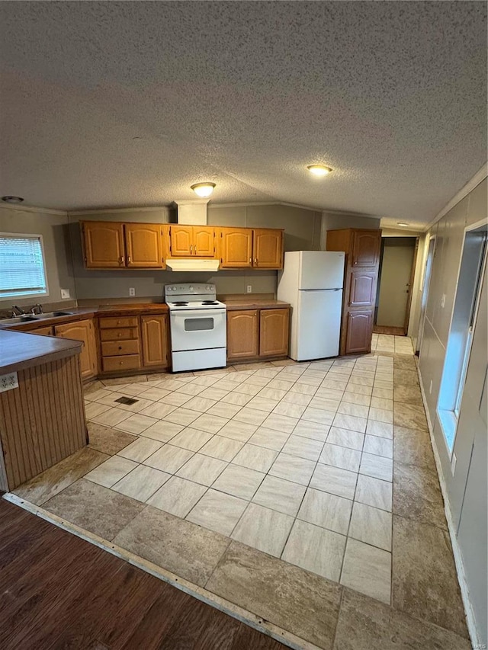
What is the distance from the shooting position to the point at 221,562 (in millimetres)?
1543

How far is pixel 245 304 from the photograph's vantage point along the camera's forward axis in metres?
4.52

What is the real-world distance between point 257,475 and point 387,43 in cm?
231

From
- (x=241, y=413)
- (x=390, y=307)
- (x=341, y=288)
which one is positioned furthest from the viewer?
(x=390, y=307)

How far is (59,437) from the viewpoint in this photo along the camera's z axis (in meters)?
2.30

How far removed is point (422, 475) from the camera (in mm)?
2191

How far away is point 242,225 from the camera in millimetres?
4707

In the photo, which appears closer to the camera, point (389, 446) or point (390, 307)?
point (389, 446)

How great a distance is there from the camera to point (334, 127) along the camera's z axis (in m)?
1.78

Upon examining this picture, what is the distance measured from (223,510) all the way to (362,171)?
2721 millimetres

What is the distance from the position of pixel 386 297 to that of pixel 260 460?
5.94 meters

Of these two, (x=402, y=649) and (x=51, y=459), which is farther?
(x=51, y=459)

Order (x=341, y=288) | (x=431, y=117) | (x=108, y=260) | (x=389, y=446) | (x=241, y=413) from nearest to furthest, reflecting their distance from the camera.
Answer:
(x=431, y=117) → (x=389, y=446) → (x=241, y=413) → (x=108, y=260) → (x=341, y=288)

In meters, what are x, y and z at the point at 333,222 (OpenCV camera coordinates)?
(1.46, -1.68, 5.08)

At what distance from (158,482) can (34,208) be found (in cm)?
353

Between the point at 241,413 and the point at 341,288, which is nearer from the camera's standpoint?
the point at 241,413

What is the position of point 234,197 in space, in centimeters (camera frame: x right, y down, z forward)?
(-13, -176, 429)

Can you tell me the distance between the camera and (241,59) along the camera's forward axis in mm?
1219

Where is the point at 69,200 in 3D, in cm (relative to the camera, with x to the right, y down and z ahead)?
(-202, -144, 359)

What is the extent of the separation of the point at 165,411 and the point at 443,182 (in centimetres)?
322

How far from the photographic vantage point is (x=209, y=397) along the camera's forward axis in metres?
3.43

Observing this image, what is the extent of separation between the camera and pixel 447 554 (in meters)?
1.59

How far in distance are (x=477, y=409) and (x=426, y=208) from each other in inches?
126
